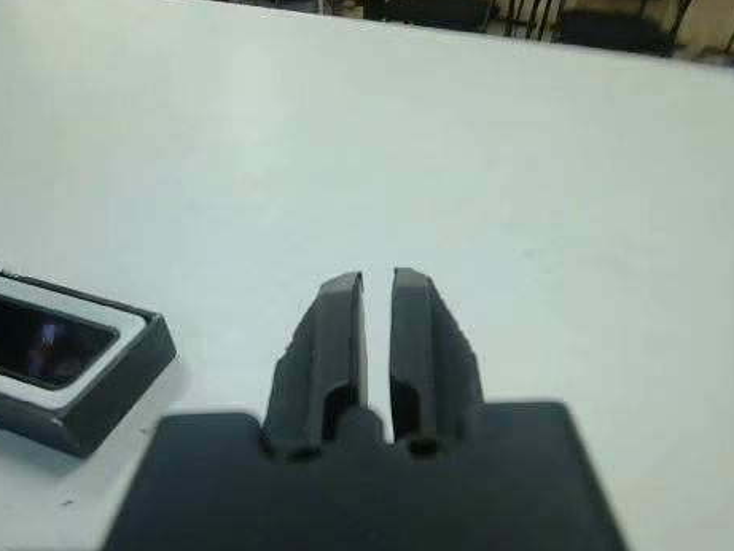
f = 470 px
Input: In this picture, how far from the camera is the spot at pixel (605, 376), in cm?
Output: Approximately 17.7 cm.
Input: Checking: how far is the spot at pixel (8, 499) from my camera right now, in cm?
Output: Looks like 13.7 cm.
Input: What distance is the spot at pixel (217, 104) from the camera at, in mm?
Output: About 389 mm from the camera.
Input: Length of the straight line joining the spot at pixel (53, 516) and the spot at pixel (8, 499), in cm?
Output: Somewhere around 1.6 cm.
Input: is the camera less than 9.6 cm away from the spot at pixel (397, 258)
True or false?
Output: false
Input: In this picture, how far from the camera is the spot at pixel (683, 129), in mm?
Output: Estimated at 380 mm.
